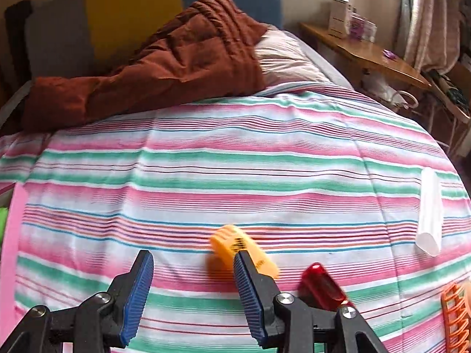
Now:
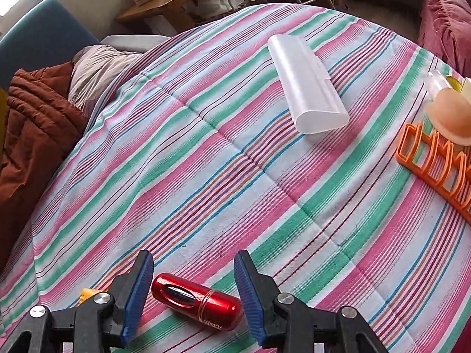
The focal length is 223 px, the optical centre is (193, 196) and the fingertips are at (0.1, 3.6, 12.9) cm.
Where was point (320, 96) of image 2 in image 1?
[435, 230]
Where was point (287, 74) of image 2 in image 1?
[427, 202]
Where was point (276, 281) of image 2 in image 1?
[370, 314]
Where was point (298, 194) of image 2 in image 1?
[399, 273]
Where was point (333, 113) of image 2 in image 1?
[436, 245]
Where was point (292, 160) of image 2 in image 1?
[405, 252]
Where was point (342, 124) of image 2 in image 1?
[433, 254]
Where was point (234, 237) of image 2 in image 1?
[361, 271]
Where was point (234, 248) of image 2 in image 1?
[359, 278]
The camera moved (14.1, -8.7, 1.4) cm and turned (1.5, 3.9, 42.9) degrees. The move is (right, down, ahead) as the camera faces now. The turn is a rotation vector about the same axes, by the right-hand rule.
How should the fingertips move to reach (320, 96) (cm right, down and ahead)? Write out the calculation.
Match in image 1: (435, 230)
Lens distortion: too large to triangulate
Depth ~ 15.6 cm
Right of the camera ~ 11.1 cm
Down from the camera ~ -8.6 cm
Offset = (right, down, depth) - fingertips = (11.1, -8.6, 15.6) - (0.1, 3.6, 12.9) = (11.0, -12.2, 2.7) cm
Would the fingertips close on that exact spot? no
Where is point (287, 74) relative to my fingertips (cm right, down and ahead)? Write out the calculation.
Match in image 1: (427, 202)
Lens distortion: too large to triangulate
Depth ~ 18.5 cm
Right of the camera ~ 9.5 cm
Down from the camera ~ -12.2 cm
Offset = (right, down, depth) - fingertips = (9.5, -12.2, 18.5) - (0.1, 3.6, 12.9) = (9.4, -15.8, 5.6) cm
Would the fingertips close on that exact spot? no
